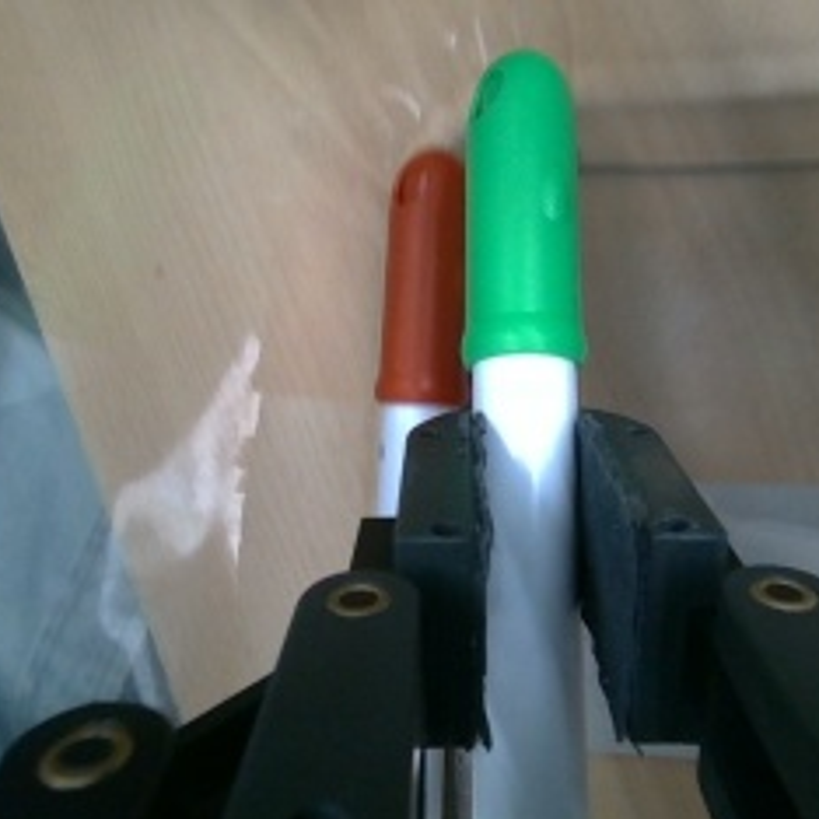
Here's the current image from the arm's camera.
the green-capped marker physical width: 0.016 metres
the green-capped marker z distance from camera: 0.107 metres
